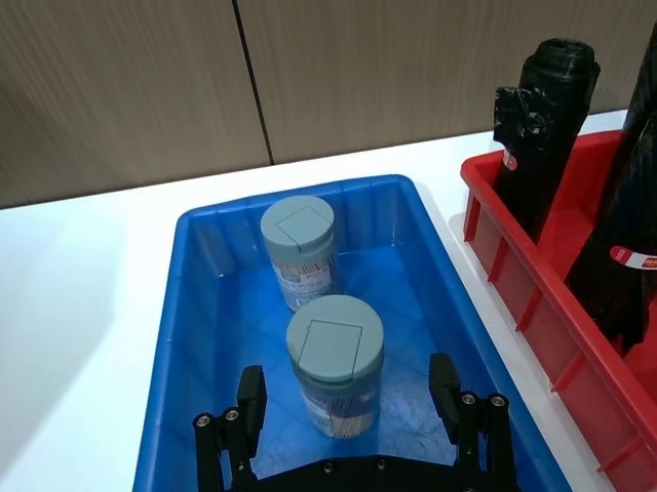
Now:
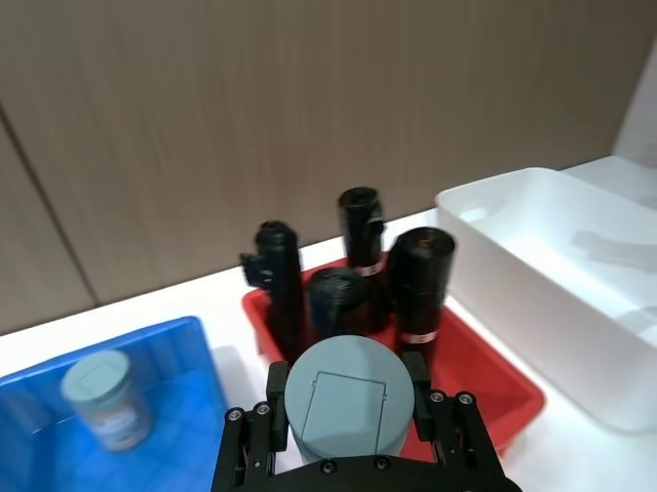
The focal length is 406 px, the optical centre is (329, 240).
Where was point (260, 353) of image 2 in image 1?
[466, 239]
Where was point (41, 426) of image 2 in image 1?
[224, 272]
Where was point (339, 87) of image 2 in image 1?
out of view
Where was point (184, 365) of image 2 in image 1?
[376, 236]
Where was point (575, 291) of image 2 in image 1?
out of view
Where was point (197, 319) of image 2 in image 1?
[408, 179]
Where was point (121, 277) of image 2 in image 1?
[301, 133]
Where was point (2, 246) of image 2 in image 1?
[190, 75]
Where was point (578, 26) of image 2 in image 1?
out of view
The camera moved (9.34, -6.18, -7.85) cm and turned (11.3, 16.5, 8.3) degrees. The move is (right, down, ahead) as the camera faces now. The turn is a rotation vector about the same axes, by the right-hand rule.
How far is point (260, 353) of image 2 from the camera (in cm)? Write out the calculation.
Same point in image 1: (466, 239)
Lens distortion: small
With the camera's turn undone = (466, 239) rotated by (-11.3, -16.5, -8.3) degrees = (350, 307)
Disparity in x = 350 - 260 = 90 px
Pixels from centre = 350 - 329 = 21 px
Depth = (focal length * move right - pixels from centre * move ahead) / disparity = (406 * 9.34 - 21 * (-7.85)) / 90 = (3792.04 - (-164.85)) / 90 = 3956.89 / 90 = 44.0 cm
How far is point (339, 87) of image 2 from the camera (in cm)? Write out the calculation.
Same point in image 1: out of view, so can't triangulate
Depth: about 51.2 cm
